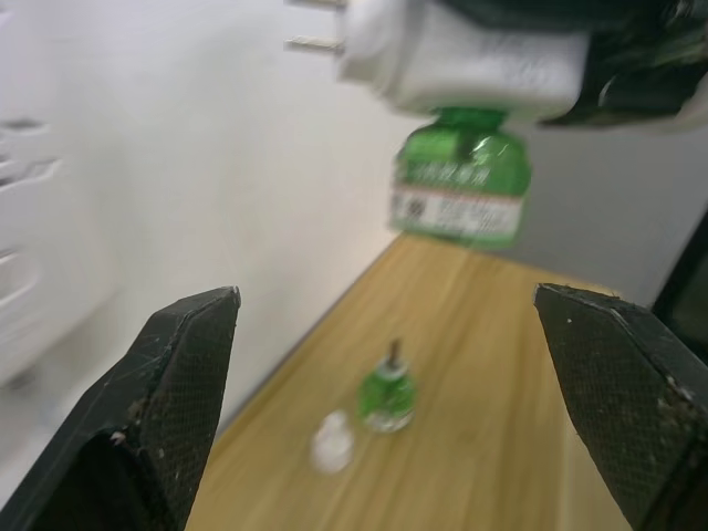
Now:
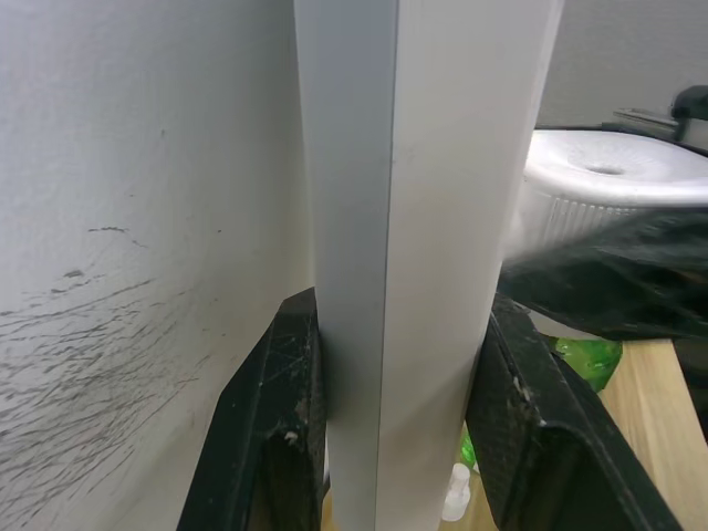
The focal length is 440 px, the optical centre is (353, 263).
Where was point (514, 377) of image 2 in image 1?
on the gripper
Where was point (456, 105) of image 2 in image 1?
out of view
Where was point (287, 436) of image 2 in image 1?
on the gripper
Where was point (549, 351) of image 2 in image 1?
on the gripper
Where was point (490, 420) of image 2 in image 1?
on the gripper
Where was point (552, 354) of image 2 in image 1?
on the gripper
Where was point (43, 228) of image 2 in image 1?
out of view
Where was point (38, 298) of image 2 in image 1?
out of view
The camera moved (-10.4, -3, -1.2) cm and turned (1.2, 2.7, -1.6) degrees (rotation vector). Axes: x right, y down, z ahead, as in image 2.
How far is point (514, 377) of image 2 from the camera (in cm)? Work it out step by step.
Same point in image 1: it moves with the camera, so can't triangulate
Depth: about 6.3 cm
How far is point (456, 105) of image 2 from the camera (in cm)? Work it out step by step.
Same point in image 1: out of view, so can't triangulate
Depth: about 5.2 cm
